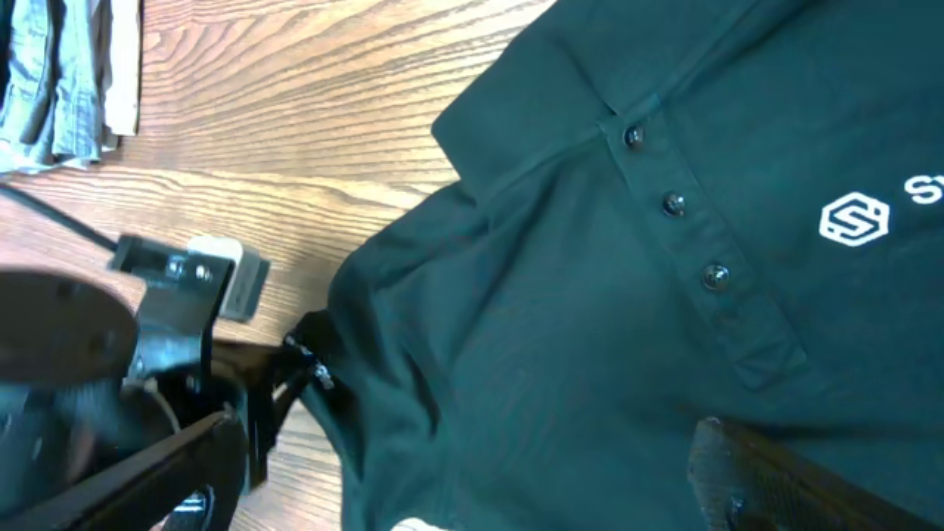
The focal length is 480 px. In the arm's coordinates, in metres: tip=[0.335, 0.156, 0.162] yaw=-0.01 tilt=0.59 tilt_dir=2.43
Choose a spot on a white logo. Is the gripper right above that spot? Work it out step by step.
White logo: at (856, 221)
Going straight down, the gripper lands at: (615, 318)
Offset right in the picture ≈ 0.093 m
Offset up in the picture ≈ 0.047 m
Picture right, in the arm's axes = (cos(yaw), sin(yaw)) = (cos(-0.01), sin(-0.01)) = (1.000, -0.010)
Picture up, in the arm's axes = (-sin(yaw), cos(yaw)) = (0.010, 1.000)
Move = offset right * picture right + offset up * picture up = 0.093 * (1.000, -0.010) + 0.047 * (0.010, 1.000) = (0.093, 0.046) m
New position = tip + move = (0.335, 0.156) + (0.093, 0.046) = (0.428, 0.202) m
Distance to move = sqrt(0.093^2 + 0.046^2) = 0.104 m
Lined up (within 0.02 m)? 0.104 >= 0.02, so no
